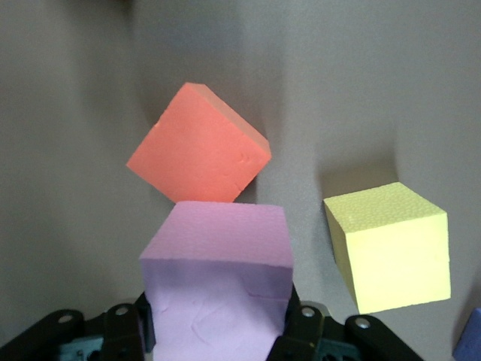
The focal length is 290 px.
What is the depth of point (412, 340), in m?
0.27
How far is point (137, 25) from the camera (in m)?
0.20
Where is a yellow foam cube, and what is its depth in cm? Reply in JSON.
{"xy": [391, 244], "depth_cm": 17.6}
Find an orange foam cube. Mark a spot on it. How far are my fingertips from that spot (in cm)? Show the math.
Where the fingertips would meet: at (224, 293), depth ≈ 16.4 cm
Orange foam cube: at (199, 147), depth ≈ 16.1 cm
Forward = object depth - fingertip depth = 16.1 - 16.4 = -0.3 cm
Right of the fingertips ≈ -1.4 cm
Down from the fingertips ≈ -8.3 cm
Straight-line distance = √(forward² + right² + down²) = √((-0.3)² + (-1.4)² + (-8.3)²) = 8.4 cm
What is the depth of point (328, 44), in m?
0.20
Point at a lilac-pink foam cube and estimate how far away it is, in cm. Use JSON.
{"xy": [218, 256], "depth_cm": 11.2}
